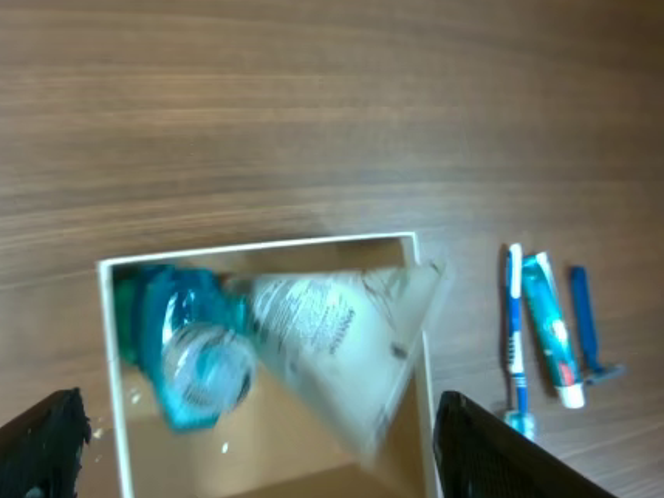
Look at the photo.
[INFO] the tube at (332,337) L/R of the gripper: Right.
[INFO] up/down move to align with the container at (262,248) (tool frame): 9.7 centimetres down.
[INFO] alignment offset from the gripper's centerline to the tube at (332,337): 3.0 centimetres right; 6.0 centimetres down.
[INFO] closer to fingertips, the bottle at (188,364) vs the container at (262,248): The bottle.
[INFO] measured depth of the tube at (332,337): 21.3 centimetres.
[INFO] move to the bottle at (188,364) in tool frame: 2.7 centimetres left; 5.4 centimetres down; 7.9 centimetres forward.
